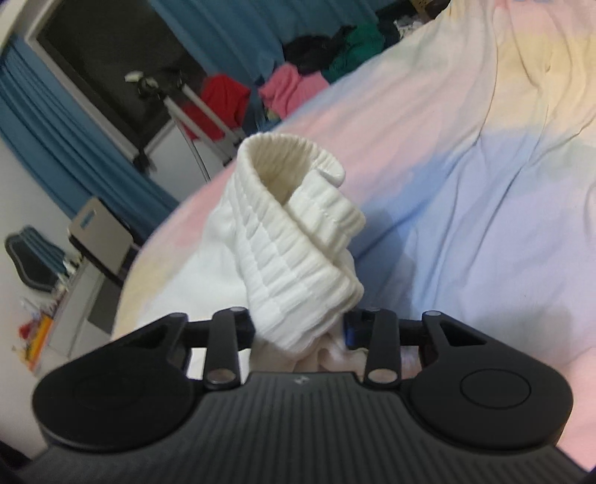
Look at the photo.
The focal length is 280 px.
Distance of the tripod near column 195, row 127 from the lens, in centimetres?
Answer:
Around 108cm.
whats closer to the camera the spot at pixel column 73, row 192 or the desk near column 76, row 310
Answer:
It looks like the desk near column 76, row 310 is nearer.
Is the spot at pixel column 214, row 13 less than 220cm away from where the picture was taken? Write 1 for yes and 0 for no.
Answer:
1
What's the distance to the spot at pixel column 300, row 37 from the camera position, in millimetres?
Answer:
It's roughly 1249mm from the lens.
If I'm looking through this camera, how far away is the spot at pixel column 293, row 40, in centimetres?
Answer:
Around 127cm.
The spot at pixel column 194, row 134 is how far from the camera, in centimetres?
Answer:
Around 117cm.
